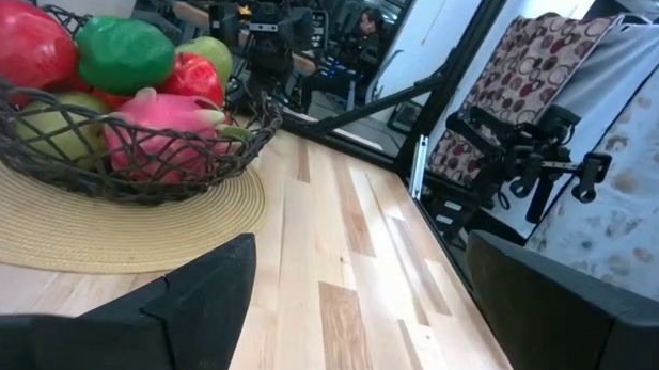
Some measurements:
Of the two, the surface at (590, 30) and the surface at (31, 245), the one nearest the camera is the surface at (31, 245).
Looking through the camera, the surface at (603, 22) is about 2.03 m away.
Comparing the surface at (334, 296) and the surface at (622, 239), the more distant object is the surface at (622, 239).
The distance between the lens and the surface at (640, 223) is 1.50 m.
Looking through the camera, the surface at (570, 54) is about 2.17 m away.
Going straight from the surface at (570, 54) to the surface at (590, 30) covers 0.16 m.
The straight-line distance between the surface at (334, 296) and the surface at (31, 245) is 0.26 m.
